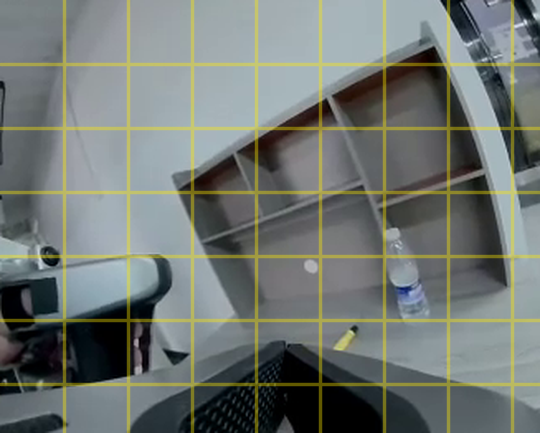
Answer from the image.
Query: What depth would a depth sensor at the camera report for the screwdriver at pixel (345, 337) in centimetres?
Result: Close to 53.2 cm.
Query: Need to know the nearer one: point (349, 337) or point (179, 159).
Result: Pretty sure it's point (349, 337).
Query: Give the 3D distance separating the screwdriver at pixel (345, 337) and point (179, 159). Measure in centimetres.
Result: Just about 90.5 cm.
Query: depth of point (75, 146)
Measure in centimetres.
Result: It's about 157.2 cm away.
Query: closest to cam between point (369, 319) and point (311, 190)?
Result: Going with point (369, 319).
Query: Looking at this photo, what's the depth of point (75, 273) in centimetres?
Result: Its depth is about 11.4 cm.
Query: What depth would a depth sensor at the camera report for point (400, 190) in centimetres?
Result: I'd estimate 55.4 cm.
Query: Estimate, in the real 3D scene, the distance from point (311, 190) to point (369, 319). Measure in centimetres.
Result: The distance is about 40.5 cm.
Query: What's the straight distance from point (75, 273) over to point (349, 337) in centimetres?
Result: Close to 57.0 cm.
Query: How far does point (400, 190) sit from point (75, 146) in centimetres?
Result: Roughly 209.0 cm.
